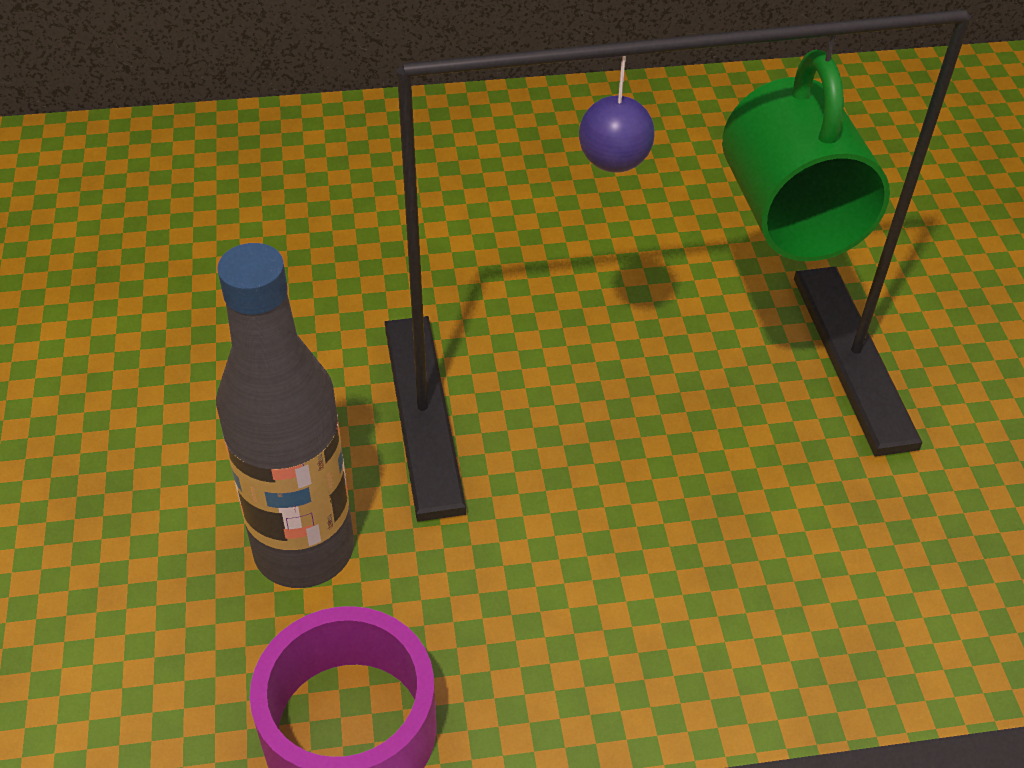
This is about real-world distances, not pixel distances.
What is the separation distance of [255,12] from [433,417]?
0.38 meters

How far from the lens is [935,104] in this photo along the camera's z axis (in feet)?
2.33

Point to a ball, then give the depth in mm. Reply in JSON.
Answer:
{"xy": [616, 134], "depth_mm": 669}

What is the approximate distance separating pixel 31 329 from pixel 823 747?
1.885 feet

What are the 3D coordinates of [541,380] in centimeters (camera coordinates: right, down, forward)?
(1.9, -0.2, 86.2)

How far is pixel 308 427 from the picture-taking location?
655 millimetres

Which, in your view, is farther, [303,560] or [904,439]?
[904,439]

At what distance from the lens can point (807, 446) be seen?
2.722 ft

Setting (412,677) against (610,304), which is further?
(610,304)

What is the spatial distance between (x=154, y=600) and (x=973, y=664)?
465 millimetres

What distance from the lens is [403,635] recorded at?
0.68 m

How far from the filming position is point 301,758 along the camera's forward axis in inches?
25.12

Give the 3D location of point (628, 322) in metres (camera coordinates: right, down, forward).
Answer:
(0.080, -0.042, 0.897)

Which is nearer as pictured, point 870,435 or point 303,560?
point 303,560

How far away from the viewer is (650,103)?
1.05 m

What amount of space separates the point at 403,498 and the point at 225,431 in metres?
0.16

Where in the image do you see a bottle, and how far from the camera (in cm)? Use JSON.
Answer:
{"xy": [281, 428], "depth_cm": 64.8}

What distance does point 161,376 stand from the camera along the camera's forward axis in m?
0.86

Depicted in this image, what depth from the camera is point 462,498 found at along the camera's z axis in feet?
2.58
